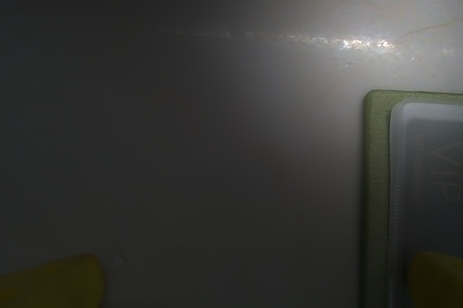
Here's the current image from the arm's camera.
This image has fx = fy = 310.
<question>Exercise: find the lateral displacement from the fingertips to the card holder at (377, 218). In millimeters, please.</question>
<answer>right 41 millimeters</answer>
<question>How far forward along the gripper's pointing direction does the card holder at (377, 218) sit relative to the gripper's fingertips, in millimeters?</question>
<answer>about 14 millimeters</answer>
